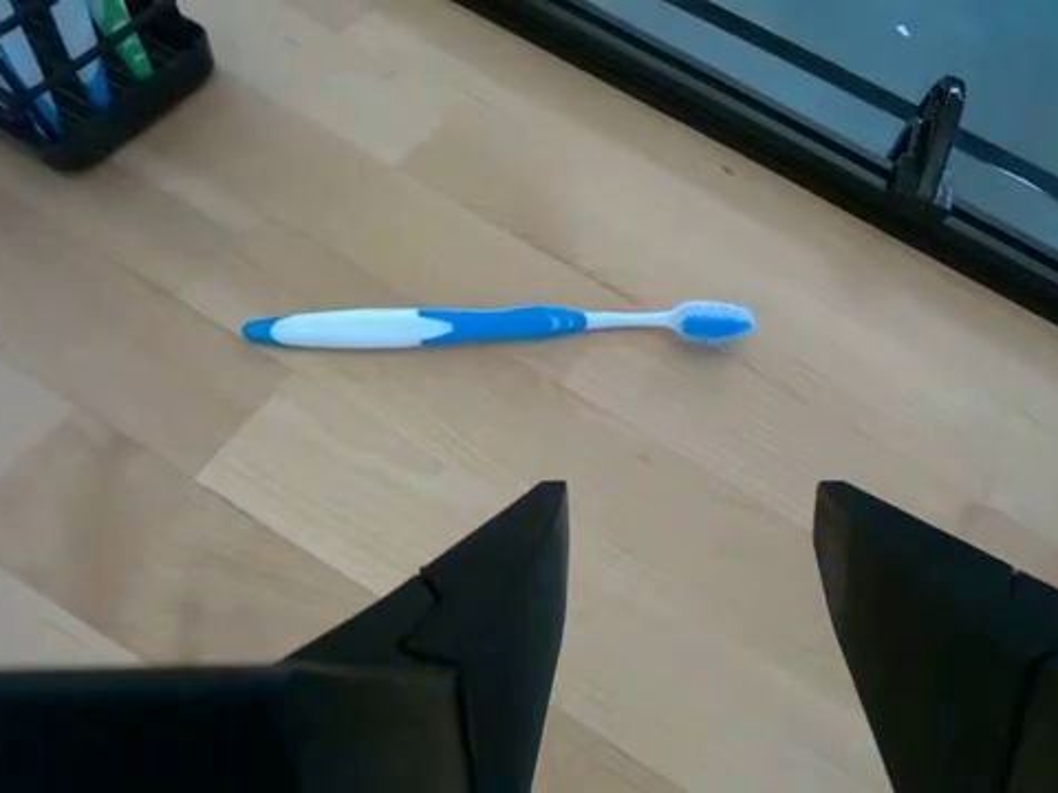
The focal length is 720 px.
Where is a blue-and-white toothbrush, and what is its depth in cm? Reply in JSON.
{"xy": [704, 320], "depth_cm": 26.5}
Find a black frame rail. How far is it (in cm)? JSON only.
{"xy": [889, 188], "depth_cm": 30.5}
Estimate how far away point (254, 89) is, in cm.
29.6
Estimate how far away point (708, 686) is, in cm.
22.3
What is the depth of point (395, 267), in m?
0.27
